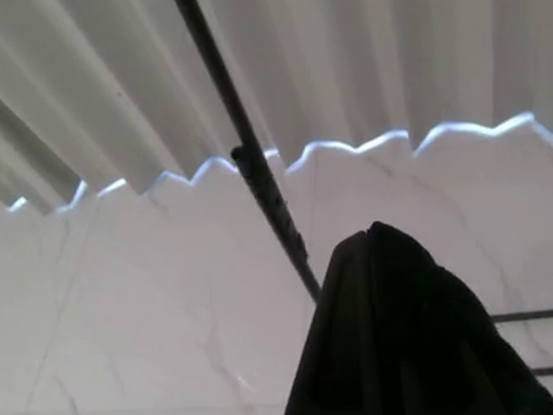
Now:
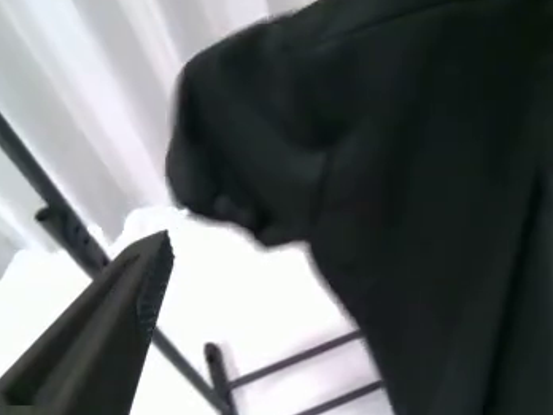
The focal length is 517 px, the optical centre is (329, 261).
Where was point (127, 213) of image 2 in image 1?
[308, 142]
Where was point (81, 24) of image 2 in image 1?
out of view
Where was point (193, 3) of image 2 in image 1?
out of view
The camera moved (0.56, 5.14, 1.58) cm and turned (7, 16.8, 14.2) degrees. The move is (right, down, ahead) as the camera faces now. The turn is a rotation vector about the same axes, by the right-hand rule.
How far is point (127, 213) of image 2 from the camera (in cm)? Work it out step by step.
In image 1: (308, 142)
Lens distortion: small
Without the rotation = (308, 142) rotated by (-7, -16.8, -14.2) degrees = (130, 230)
Parallax in y = 230 - 213 = 17 px
Pixels from centre = 230 - 261 = -31 px
Depth = (focal length × move down - pixels from centre × move ahead) / parallax = (517 × 5.14 - (-31) × 1.58) / 17 = (2657.38 - (-48.98)) / 17 = 2706.36 / 17 = 159.2 cm
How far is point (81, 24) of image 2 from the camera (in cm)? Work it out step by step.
In image 1: out of view, so can't triangulate
Depth by eye ≈ 111.3 cm
